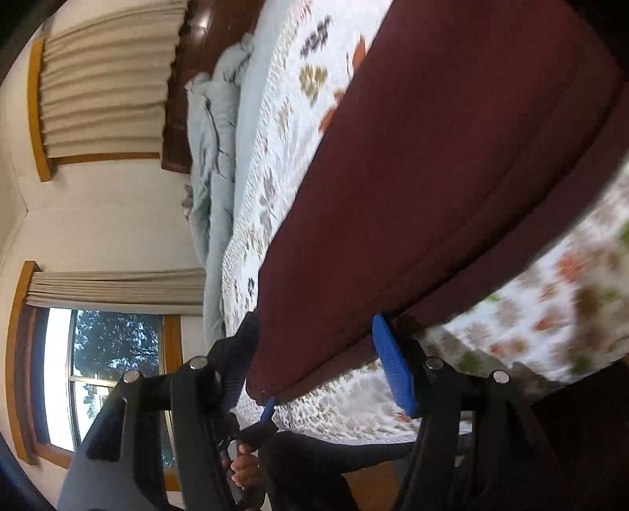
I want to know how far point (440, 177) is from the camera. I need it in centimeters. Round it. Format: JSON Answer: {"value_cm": 10}
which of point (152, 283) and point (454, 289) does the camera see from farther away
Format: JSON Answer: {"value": "point (152, 283)"}
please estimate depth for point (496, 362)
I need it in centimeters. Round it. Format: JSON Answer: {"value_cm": 8}
